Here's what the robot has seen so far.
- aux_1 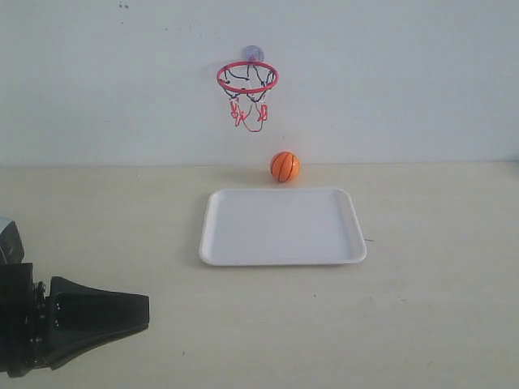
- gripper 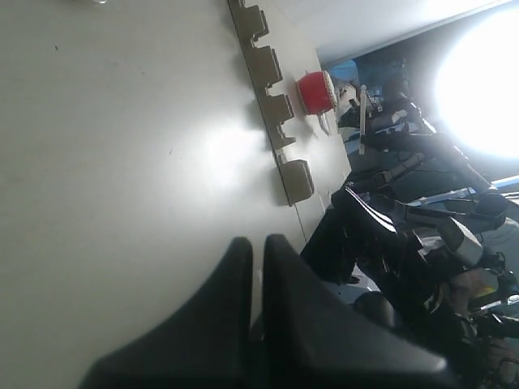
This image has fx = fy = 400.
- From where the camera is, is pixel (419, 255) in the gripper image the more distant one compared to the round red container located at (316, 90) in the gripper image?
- no
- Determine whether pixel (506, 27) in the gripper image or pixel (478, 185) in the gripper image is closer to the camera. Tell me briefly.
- I'd say pixel (478, 185) in the gripper image.
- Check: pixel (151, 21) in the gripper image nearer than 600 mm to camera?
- yes
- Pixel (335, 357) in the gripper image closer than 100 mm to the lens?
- yes
